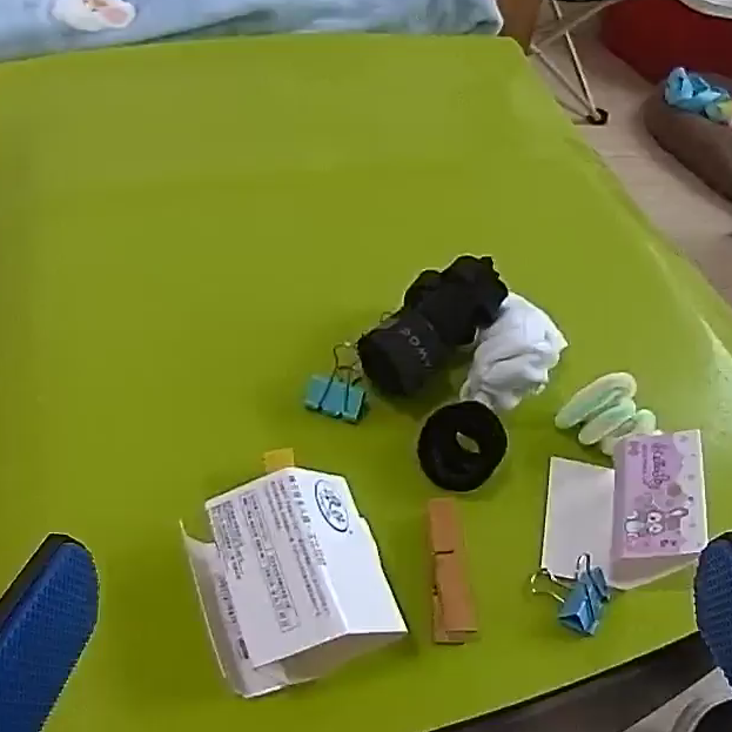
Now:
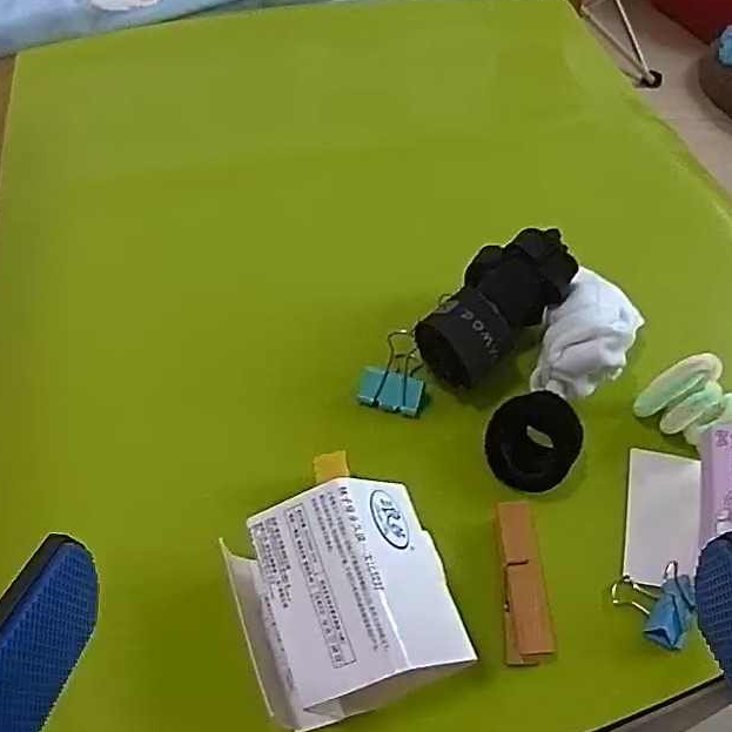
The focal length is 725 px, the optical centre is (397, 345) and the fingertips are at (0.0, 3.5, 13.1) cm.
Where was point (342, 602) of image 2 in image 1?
[289, 574]
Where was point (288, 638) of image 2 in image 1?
[240, 608]
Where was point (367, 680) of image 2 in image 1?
[310, 643]
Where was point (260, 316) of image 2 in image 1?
[216, 326]
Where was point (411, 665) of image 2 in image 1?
[350, 630]
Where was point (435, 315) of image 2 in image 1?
[376, 331]
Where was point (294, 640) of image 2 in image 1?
[245, 609]
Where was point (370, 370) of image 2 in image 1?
[316, 378]
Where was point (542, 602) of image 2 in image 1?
[467, 587]
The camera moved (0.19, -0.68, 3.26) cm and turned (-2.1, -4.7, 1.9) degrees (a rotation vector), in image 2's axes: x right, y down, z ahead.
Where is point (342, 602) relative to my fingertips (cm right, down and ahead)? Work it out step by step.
Match in image 1: (289, 574)
Lens distortion: small
Corrected for the turn = (289, 574) rotated by (2.1, 4.7, -1.9) degrees = (357, 546)
Parallax in y = 546 − 602 = -56 px
Pixels from centre = 546 − 345 = 201 px
Depth = (focal length × move down − pixels from centre × move ahead) ÷ parallax = (725 × (-0.68) − 201 × 3.26) ÷ (-56) = (-493 − 655.26) ÷ (-56) = -1148.26 ÷ (-56) = 20.5 cm
Right of the camera ≈ -1.6 cm
Down from the camera ≈ 7.6 cm
From the fingertips = (right, down, depth) − fingertips = (-1.6, 7.6, 20.5) − (0.0, 3.5, 13.1) = (-1.6, 4.1, 7.4) cm
Is that point where the fingertips would close? no
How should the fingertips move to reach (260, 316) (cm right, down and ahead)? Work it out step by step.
Match in image 1: (216, 326)
Lens distortion: too large to triangulate
Estimated depth ≈ 33.3 cm
Right of the camera = (x − centre x) × depth ÷ focal length = (260 − 397) × 33.3 ÷ 725 = -6.3 cm
Down from the camera = (y − centre y) × depth ÷ focal length = (316 − 345) × 33.3 ÷ 725 = -1.3 cm
From the fingertips = (right, down, depth) − fingertips = (-6.3, -1.3, 33.3) − (0.0, 3.5, 13.1) = (-6.3, -4.8, 20.2) cm
Is that point where the fingertips would close? no
